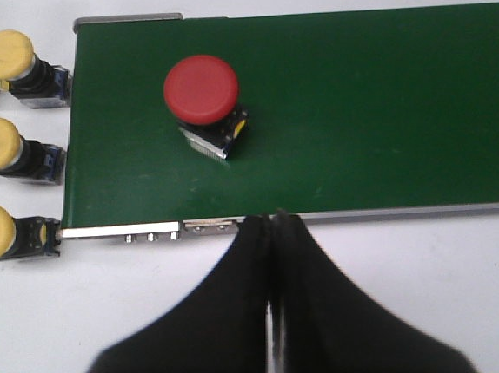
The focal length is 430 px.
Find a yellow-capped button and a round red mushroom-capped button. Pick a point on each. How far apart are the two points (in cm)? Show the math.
Yellow-capped button: at (12, 47), depth ~ 29.9 cm
Round red mushroom-capped button: at (202, 87), depth ~ 23.2 cm
Offset across the image ~ 14.7 cm
Depth offset = 29.9 - 23.2 = 6.7 cm
Total distance = sqrt(offset across the image**2 + depth offset**2) = sqrt(14.7**2 + 6.7**2) = 16.2 cm
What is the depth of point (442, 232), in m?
0.341
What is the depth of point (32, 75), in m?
0.317
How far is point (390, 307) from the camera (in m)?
0.325
